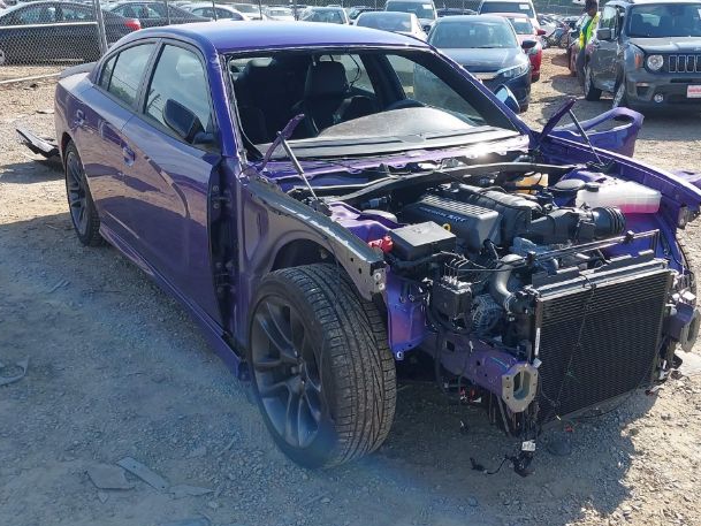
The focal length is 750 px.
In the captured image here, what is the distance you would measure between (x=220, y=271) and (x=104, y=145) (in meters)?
1.79

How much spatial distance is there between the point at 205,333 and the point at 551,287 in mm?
1972

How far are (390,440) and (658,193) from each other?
1827 millimetres

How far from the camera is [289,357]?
10.5 feet

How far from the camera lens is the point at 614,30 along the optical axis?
12.2m

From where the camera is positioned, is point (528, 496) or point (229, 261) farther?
point (229, 261)

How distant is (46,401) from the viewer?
389cm

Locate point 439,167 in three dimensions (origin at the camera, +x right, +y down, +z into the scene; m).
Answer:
(0.44, -0.48, 3.73)

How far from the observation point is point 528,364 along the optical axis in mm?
2679

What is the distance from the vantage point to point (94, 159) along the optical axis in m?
5.24

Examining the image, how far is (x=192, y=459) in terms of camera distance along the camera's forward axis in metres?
3.38

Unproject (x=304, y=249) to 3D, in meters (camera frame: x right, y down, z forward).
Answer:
(-0.20, -0.06, 3.30)

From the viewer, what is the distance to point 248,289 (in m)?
3.55

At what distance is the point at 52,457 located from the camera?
11.2 feet

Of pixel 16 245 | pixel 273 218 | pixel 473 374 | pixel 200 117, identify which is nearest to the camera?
pixel 473 374

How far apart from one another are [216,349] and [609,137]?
9.12 feet

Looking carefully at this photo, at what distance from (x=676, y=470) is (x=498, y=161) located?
181 centimetres

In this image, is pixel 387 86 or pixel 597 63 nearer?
pixel 387 86

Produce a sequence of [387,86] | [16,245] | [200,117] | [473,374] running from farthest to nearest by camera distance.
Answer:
[16,245]
[387,86]
[200,117]
[473,374]

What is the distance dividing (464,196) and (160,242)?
1.83 m

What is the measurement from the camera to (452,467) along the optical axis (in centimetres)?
324

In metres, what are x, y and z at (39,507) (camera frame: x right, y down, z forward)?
(-1.25, 0.99, 3.09)
